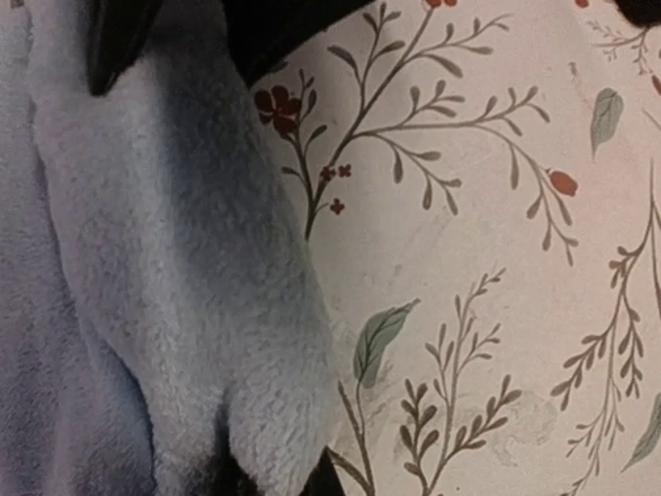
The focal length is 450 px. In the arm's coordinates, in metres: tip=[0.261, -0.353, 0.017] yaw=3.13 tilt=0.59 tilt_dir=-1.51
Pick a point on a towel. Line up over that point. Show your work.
Towel: pixel (19, 404)
Spot straight below the gripper: (277, 460)
Offset right in the picture ≈ -0.080 m
Offset up in the picture ≈ 0.002 m
Picture right, in the arm's axes = (cos(yaw), sin(yaw)) = (cos(3.13), sin(3.13)) = (-1.000, 0.012)
Picture up, in the arm's axes = (-sin(yaw), cos(yaw)) = (-0.012, -1.000)
Move = offset right × picture right + offset up × picture up = -0.080 × (-1.000, 0.012) + 0.002 × (-0.012, -1.000) = (0.080, -0.003) m
New position = tip + move = (0.261, -0.353) + (0.080, -0.003) = (0.341, -0.356) m
Length of the move = √(0.080² + (-0.003)²) = 0.080 m
Lined up already (within 0.02 m)? 0.080 ≥ 0.02, so no
